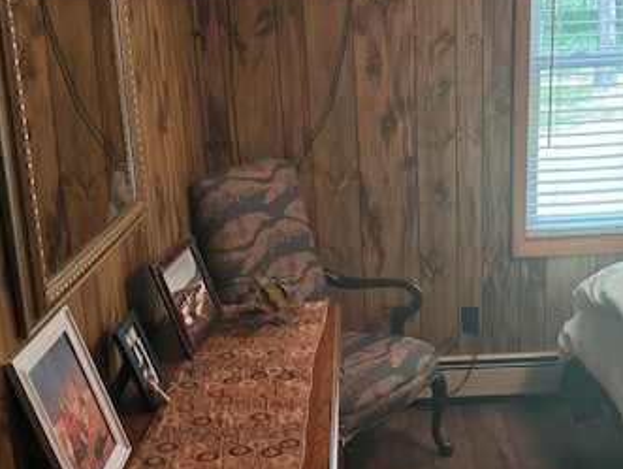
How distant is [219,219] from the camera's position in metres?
2.83

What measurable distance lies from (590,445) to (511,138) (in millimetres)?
1218

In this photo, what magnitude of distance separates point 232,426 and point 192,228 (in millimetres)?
1249

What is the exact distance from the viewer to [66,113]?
1.62 meters

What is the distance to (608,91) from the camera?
3.13 meters

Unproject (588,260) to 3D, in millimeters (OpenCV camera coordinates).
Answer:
(1144, 109, 3299)

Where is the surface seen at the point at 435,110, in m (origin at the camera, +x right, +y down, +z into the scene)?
(0.48, -0.48, 3.15)

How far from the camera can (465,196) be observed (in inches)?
127

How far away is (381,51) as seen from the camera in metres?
3.10

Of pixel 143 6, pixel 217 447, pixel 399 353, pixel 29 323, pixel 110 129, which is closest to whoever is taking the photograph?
pixel 29 323

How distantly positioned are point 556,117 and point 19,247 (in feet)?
7.74

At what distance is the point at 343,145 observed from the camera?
3184 mm

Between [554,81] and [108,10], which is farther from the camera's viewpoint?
[554,81]

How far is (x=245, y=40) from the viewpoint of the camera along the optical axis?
310cm

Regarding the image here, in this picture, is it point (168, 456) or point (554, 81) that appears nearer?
point (168, 456)

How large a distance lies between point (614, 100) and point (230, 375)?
201cm

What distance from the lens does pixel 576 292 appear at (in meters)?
2.90

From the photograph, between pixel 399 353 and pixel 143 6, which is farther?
pixel 399 353

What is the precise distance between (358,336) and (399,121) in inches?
33.1

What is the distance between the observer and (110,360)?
6.08ft

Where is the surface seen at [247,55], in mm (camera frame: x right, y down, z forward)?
(-234, -668, 3116)

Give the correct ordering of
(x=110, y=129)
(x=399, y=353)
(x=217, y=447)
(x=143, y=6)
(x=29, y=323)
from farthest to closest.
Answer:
1. (x=399, y=353)
2. (x=143, y=6)
3. (x=110, y=129)
4. (x=217, y=447)
5. (x=29, y=323)

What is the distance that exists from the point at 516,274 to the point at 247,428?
6.26 feet
